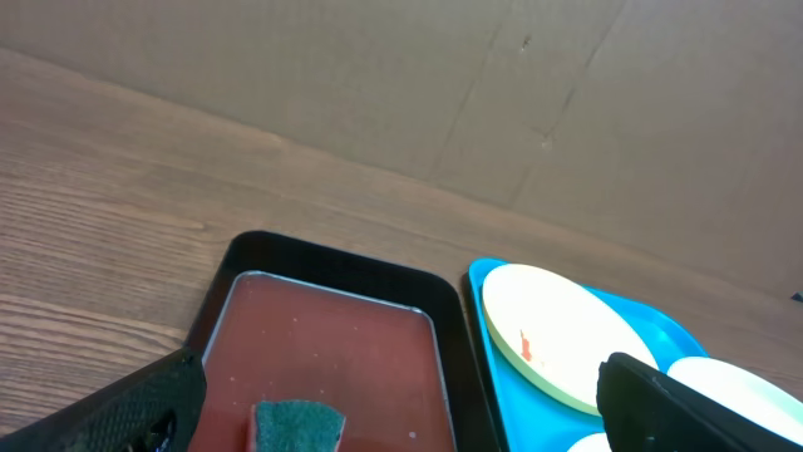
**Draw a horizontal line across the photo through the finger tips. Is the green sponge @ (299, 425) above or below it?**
below

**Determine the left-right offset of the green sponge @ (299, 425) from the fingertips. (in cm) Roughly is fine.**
left by 5 centimeters

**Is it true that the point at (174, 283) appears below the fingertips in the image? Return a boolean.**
false

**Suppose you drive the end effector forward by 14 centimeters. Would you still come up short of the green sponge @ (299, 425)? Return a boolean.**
false

